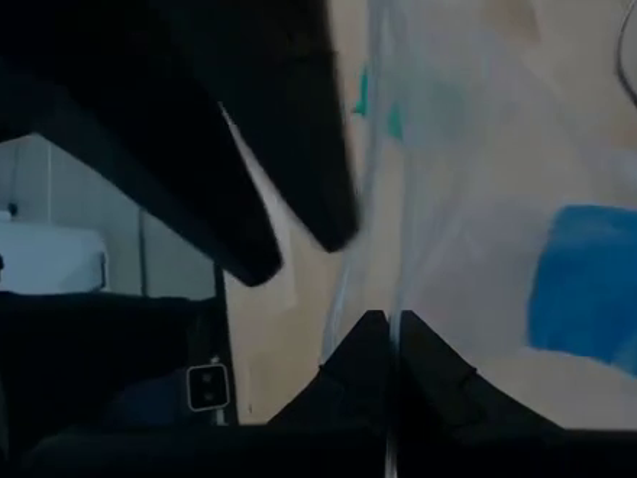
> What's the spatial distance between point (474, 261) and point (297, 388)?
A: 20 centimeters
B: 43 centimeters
A
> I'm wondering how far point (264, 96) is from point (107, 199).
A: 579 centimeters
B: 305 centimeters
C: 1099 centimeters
B
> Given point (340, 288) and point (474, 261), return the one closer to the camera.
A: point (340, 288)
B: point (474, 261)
B
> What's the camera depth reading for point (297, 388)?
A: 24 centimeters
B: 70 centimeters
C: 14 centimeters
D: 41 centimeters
D
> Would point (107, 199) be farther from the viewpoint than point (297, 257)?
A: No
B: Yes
B
